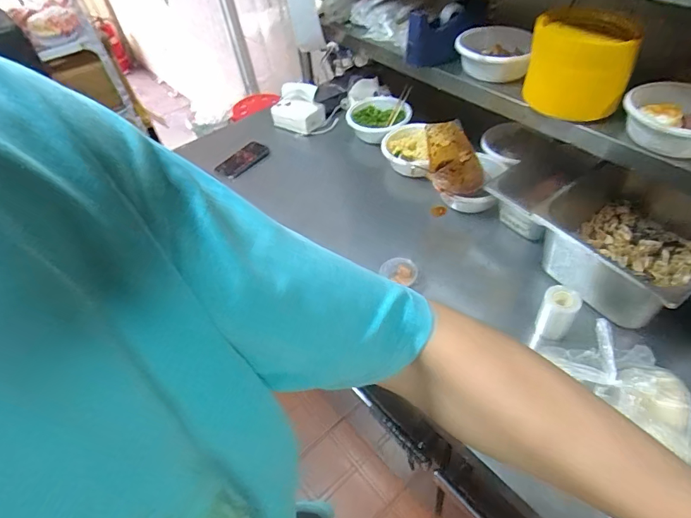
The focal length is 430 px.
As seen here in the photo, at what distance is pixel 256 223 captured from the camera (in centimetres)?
24.3

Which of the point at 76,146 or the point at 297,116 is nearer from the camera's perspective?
the point at 76,146

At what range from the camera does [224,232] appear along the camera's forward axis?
0.224 m

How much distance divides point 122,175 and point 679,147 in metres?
0.745

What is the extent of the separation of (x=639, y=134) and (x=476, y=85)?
0.339 meters

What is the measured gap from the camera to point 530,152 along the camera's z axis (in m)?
0.988

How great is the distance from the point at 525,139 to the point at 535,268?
1.057ft

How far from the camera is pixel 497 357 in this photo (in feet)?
0.859

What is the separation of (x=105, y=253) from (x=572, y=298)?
67.0 cm

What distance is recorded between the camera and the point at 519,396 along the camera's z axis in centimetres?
24.6

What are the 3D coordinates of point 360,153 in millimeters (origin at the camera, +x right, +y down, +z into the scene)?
(47, -299, 1224)

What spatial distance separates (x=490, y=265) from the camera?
3.258ft

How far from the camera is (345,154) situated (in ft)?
4.151

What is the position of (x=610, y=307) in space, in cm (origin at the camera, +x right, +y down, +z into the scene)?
(46.3, 8.4, 71.0)

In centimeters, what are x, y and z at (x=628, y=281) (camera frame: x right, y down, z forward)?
(43.7, 3.5, 62.5)

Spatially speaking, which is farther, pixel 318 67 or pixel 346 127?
pixel 318 67

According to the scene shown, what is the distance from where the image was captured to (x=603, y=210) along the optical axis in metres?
0.852

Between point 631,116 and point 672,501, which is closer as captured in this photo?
point 672,501

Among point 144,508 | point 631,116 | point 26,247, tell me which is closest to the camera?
point 26,247

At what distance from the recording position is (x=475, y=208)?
2.992ft

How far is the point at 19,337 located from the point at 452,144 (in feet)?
2.897

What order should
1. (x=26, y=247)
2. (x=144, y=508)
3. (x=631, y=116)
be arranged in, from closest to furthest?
1. (x=26, y=247)
2. (x=144, y=508)
3. (x=631, y=116)

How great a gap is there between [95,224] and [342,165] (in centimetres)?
113.9
